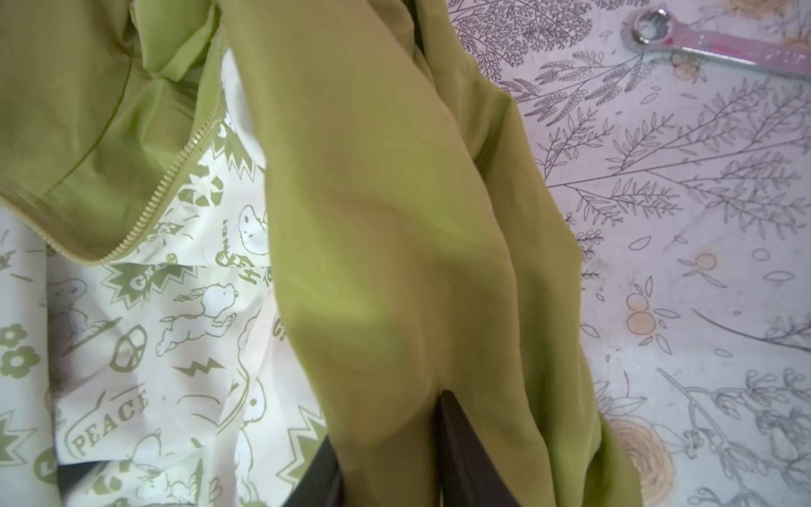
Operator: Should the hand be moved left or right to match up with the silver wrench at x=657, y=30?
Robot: The side of the gripper that the silver wrench at x=657, y=30 is on is the right.
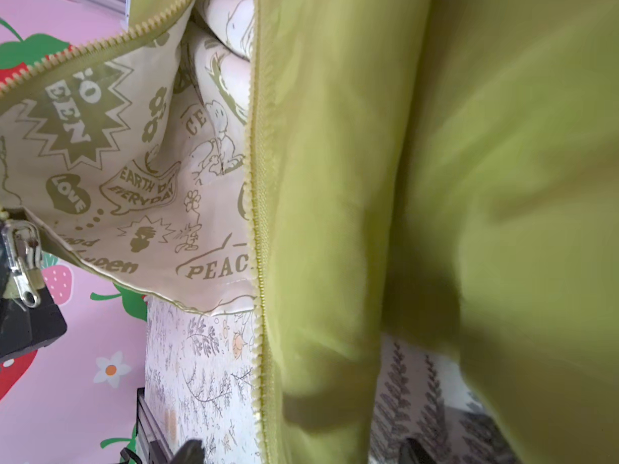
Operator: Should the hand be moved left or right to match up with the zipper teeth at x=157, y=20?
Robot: The side of the gripper that the zipper teeth at x=157, y=20 is on is the left.
